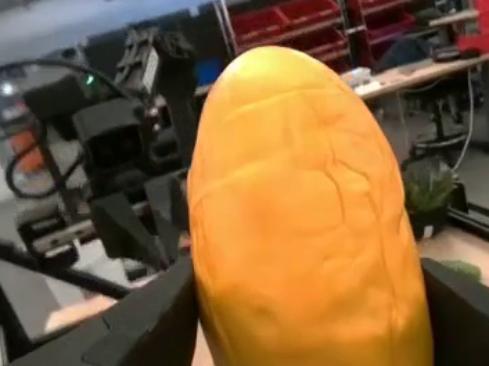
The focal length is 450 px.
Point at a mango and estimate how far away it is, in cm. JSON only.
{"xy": [308, 247], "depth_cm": 8.4}
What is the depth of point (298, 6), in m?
4.46
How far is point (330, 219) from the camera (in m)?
0.09
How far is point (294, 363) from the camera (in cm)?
8.2
